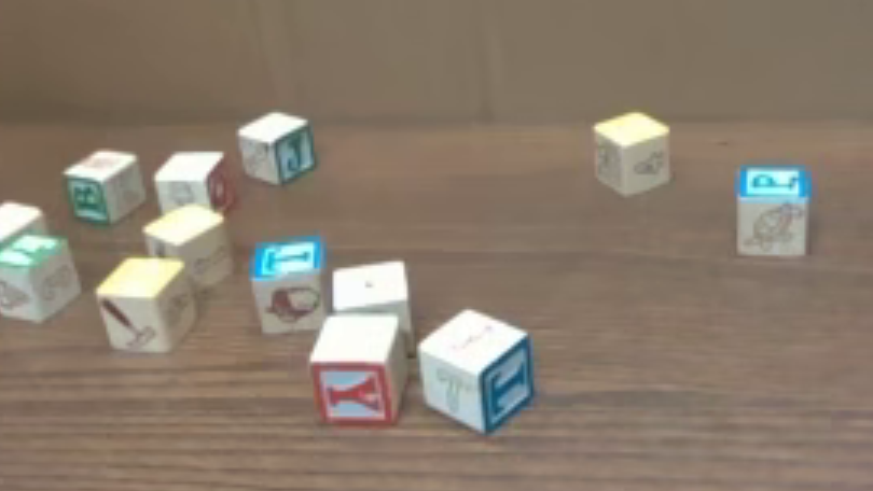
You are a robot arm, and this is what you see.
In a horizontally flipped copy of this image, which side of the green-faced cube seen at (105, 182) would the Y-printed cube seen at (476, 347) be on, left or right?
left
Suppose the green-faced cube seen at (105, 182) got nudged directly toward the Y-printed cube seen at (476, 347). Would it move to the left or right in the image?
right
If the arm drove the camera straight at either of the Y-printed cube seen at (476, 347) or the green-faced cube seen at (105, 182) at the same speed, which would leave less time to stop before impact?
the Y-printed cube
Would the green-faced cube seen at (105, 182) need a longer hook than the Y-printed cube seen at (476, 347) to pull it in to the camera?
yes
